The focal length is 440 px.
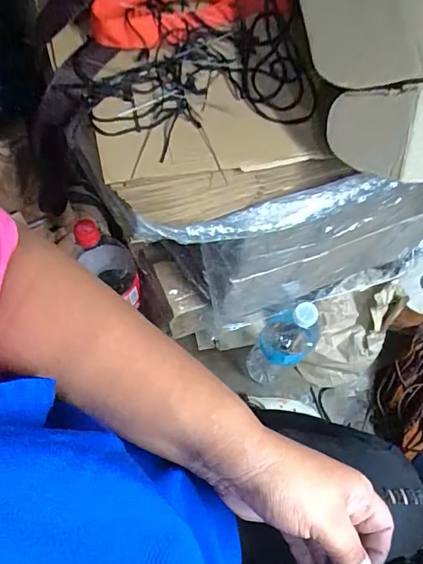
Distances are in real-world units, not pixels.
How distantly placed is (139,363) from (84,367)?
3.3 cm

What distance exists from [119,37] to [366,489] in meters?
0.422

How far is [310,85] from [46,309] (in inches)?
12.78

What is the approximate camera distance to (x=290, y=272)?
58.0 cm

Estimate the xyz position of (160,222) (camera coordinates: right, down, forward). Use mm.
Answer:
(-50, -45, 433)

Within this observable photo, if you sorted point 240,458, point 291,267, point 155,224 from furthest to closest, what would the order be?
point 291,267 → point 155,224 → point 240,458

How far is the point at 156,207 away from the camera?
425 mm

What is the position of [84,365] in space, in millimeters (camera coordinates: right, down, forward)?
(-76, 53, 255)

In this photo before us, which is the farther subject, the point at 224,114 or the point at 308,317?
the point at 308,317

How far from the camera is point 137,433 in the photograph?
0.260 metres

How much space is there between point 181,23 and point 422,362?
61.0 centimetres

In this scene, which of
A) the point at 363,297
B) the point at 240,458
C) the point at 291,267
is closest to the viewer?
the point at 240,458

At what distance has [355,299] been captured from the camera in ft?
2.420

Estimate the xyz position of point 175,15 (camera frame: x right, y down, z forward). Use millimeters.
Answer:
(-36, -220, 468)

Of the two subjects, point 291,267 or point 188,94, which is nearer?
point 188,94

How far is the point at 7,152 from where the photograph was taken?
51.7 centimetres

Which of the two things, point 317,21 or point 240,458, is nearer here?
point 240,458

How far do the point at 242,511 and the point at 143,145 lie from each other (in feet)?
1.017

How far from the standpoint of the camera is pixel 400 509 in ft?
1.077

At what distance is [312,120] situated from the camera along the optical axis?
1.496 feet

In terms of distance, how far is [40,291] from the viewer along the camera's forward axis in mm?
267

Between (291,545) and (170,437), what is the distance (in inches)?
5.07

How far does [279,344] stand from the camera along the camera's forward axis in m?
0.644
